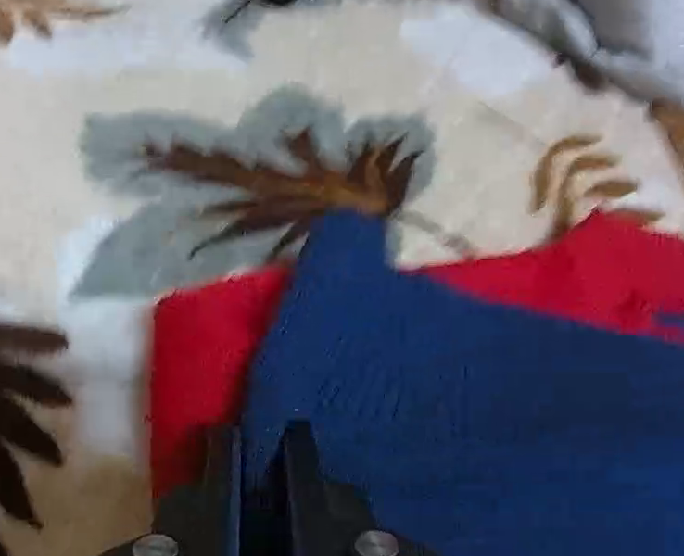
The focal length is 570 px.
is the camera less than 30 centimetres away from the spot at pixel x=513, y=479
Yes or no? yes
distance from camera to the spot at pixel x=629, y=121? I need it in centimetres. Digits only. 31.6
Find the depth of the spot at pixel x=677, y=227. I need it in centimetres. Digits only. 26.9
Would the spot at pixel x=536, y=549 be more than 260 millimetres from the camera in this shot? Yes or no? no
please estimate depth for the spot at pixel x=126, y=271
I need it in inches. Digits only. 6.5
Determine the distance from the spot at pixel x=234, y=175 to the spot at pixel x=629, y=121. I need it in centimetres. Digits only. 25.5
